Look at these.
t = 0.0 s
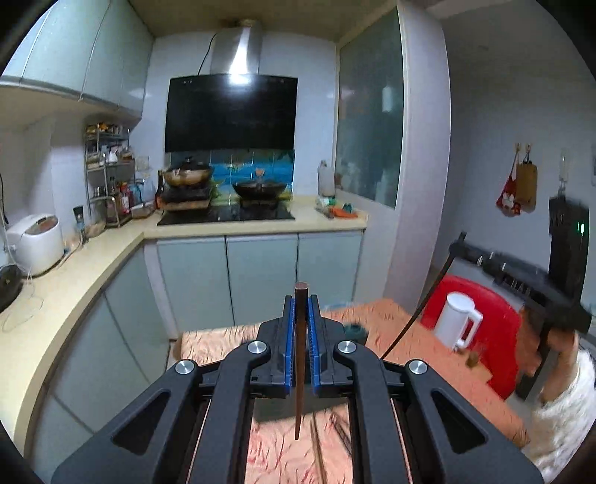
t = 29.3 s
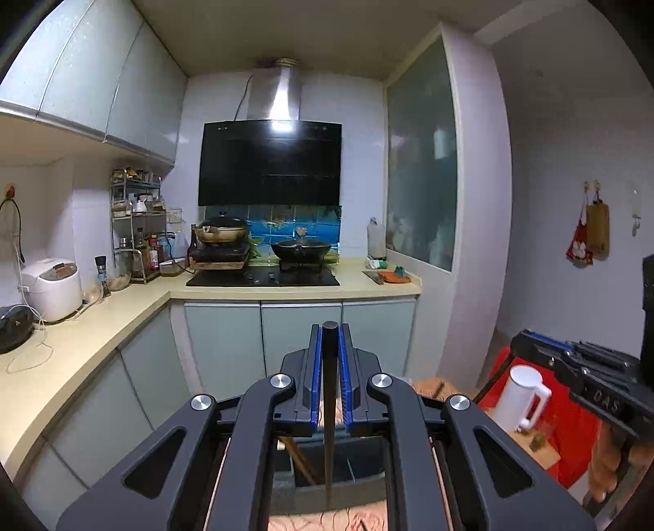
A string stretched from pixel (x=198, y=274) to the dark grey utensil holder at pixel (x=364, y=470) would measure 126 cm.
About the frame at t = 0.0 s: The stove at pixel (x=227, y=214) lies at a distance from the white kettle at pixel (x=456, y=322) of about 125 cm.
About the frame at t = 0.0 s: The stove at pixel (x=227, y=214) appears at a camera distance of 124 cm.
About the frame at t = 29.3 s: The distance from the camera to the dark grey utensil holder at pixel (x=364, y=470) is 30 cm.
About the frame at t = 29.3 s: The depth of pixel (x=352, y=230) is 165 cm.
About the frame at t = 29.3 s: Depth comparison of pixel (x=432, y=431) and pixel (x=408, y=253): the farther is pixel (x=408, y=253).
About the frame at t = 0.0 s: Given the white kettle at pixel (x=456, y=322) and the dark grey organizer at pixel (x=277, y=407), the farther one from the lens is the white kettle.
